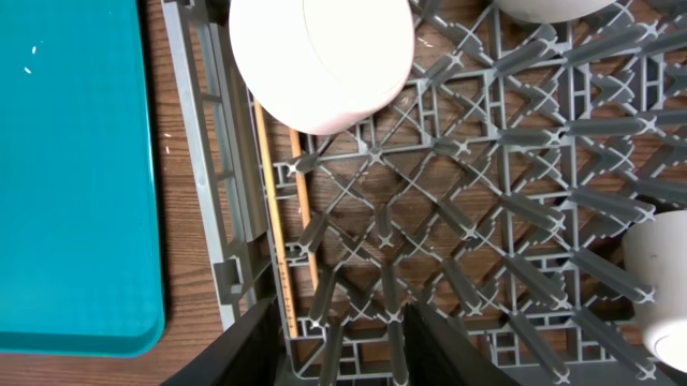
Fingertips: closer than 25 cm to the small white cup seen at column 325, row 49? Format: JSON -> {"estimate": true}
